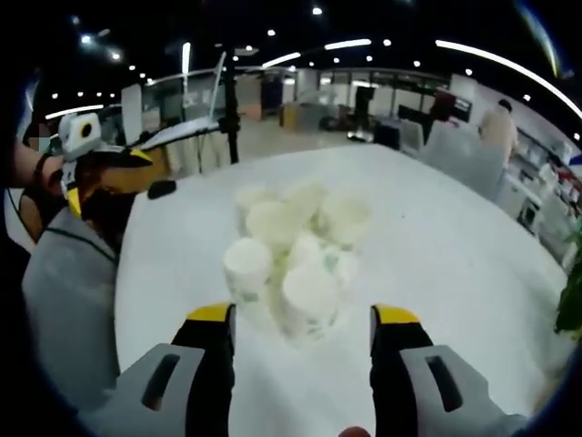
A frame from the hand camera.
In reality, the paper cup at column 344, row 216 is 0.070 m wide.
From where the picture was taken, the paper cup at column 344, row 216 is about 0.253 m away.
